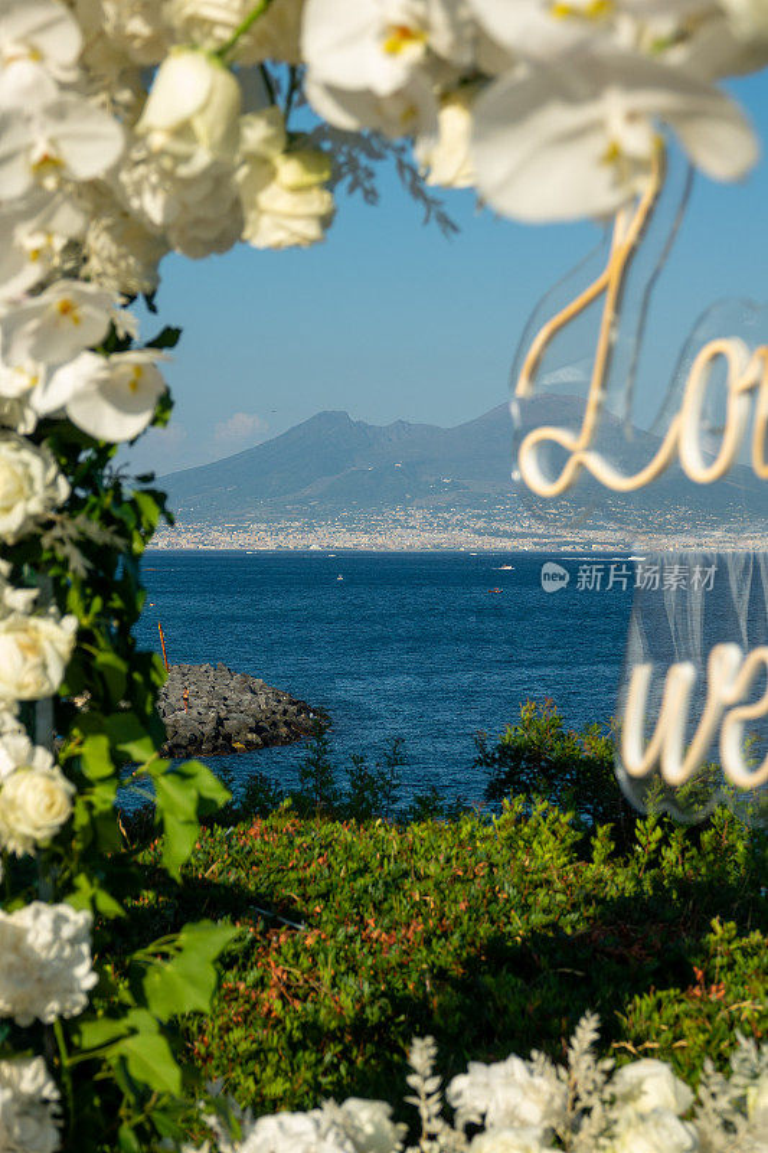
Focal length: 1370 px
Operator: camera-to-point [137, 274] minus camera-to-white orchid flower at [597, 136]?
Robot: 18.3 cm
Operator: Is the camera more than 37 cm away from point [164, 202]?
Robot: yes
Operator: How far off is the white orchid flower at [597, 136] from the white blossom on shrub at [281, 185]?
Robot: 17.6 cm
Operator: Could you work out the distance between point [64, 972] and point [137, 274]?
Robot: 36.7 cm
Operator: In this picture, how far from the camera is the white blossom on shrub at [281, 185]?
Robot: 62.5 cm
Operator: Tell me how far into the scene point [64, 972] sits, measured from the camera.
Robot: 72.6 cm
Operator: If I'm looking through this camera, how far away is point [82, 127]?
Robot: 57.7 cm
Operator: What is the distance between point [164, 202] and point [82, 127], measured point to point?
Robot: 5.6 cm
